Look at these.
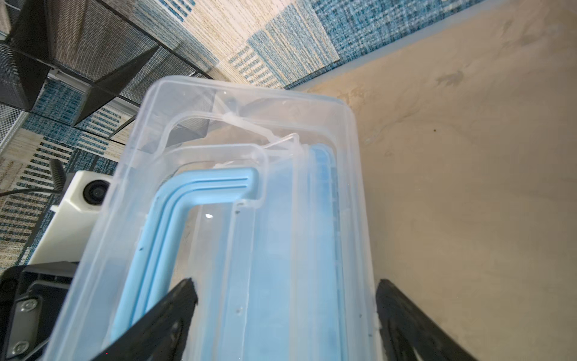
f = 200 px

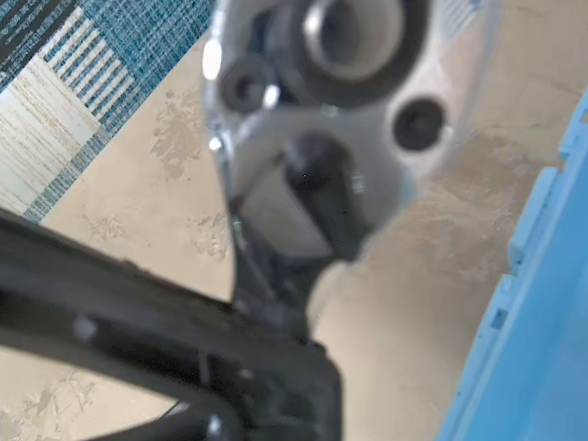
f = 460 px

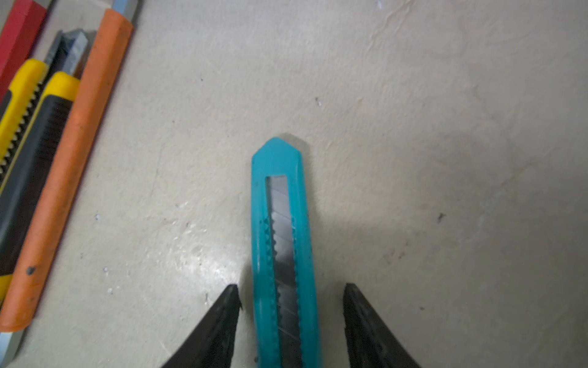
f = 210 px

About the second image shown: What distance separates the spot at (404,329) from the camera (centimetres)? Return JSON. {"answer_cm": 25.5}
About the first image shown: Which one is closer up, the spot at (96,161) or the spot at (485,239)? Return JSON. {"answer": "spot at (485,239)"}
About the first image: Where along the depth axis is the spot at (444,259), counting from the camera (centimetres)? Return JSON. {"answer_cm": 17.2}
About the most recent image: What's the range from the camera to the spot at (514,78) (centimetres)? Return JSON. {"answer_cm": 9.3}
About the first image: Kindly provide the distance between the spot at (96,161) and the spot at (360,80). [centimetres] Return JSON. {"answer_cm": 74.2}
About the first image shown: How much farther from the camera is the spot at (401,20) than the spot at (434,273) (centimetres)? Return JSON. {"answer_cm": 10.6}
